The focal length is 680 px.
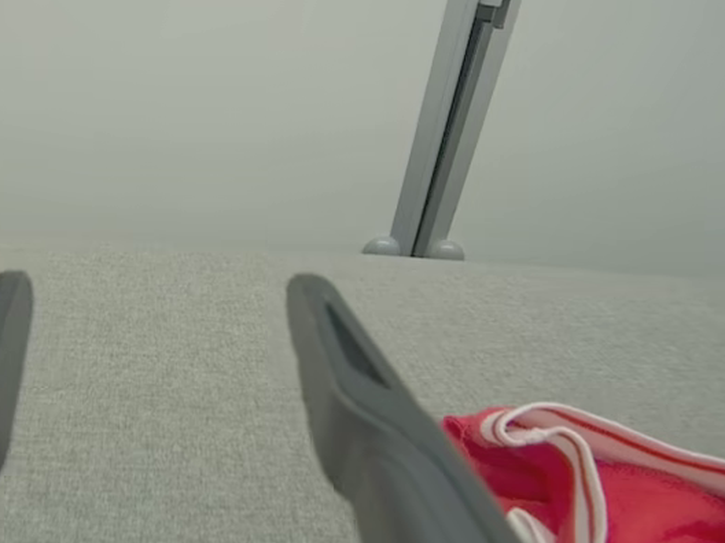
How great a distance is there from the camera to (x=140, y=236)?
710 millimetres

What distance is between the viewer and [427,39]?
2.224 ft

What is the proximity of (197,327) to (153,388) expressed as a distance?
54 mm

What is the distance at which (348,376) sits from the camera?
86mm

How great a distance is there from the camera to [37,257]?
36.8cm

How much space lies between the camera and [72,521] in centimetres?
21.2

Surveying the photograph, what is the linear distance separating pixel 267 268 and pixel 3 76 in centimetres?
39.2

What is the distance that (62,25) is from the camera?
1.910 ft

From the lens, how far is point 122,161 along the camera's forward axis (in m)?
0.663

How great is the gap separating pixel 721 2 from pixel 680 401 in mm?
525

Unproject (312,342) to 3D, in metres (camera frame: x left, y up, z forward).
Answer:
(0.007, -0.010, 0.093)

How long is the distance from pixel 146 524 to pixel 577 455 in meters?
0.135

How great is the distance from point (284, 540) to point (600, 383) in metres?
0.187

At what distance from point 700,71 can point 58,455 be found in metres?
0.737

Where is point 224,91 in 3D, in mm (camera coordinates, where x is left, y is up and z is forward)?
(133, 178, 652)

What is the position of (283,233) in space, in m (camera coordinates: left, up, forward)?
(0.086, 0.041, 0.745)

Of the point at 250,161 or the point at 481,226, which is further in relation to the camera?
the point at 481,226

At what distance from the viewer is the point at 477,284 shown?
435mm

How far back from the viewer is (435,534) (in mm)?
70

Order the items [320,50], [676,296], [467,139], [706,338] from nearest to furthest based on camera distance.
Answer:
1. [706,338]
2. [676,296]
3. [320,50]
4. [467,139]

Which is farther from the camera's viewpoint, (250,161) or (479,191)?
(479,191)

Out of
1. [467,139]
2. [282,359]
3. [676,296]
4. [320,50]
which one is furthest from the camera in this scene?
[467,139]

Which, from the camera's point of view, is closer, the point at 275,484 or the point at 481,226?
the point at 275,484
